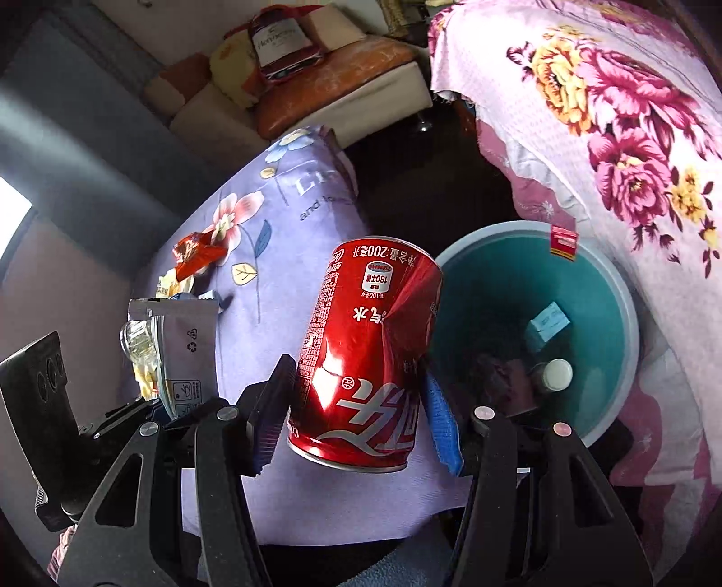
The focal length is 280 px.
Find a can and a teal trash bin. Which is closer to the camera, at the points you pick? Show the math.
Can: pixel (354, 406), depth ≈ 9.1 cm
Teal trash bin: pixel (502, 276), depth ≈ 30.2 cm
Comparison: 9.1 < 30.2
Closer: can
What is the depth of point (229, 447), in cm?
6.1
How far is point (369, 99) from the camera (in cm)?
81.8
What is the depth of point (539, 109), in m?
0.259
